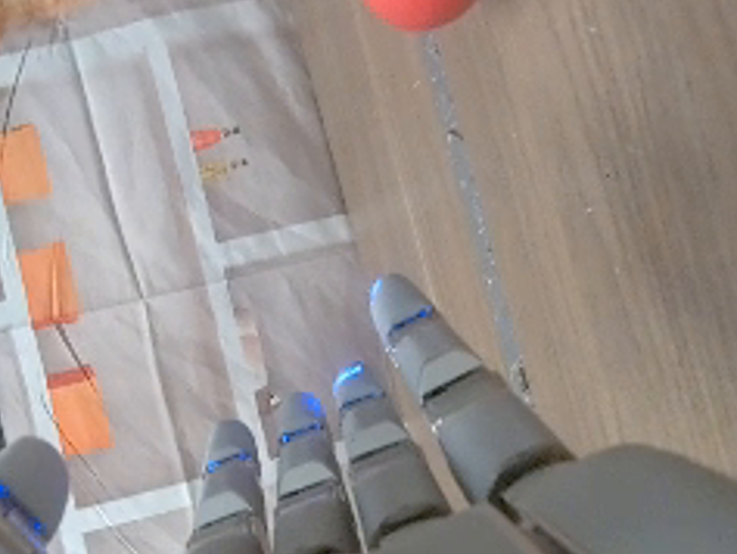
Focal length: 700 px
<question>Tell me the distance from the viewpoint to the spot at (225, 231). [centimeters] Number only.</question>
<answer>57.0</answer>
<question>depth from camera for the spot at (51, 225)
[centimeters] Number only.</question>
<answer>54.3</answer>
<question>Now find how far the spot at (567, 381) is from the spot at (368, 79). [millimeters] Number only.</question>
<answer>237</answer>
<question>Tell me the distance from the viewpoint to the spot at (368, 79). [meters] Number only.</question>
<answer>0.458</answer>
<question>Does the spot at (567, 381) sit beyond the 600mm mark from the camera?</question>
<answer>no</answer>
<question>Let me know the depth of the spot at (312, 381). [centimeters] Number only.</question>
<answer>56.2</answer>
